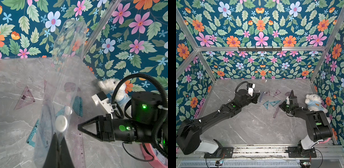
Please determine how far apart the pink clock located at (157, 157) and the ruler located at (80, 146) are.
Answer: 13.9 inches.
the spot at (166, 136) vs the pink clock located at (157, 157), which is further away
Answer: The pink clock located at (157, 157).
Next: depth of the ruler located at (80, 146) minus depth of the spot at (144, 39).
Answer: -9.5 inches.
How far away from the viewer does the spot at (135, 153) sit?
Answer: 18.7 inches.
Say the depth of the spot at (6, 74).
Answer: 12.6 inches.
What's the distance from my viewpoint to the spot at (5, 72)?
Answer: 12.7 inches.
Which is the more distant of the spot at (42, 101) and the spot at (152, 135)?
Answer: The spot at (42, 101).
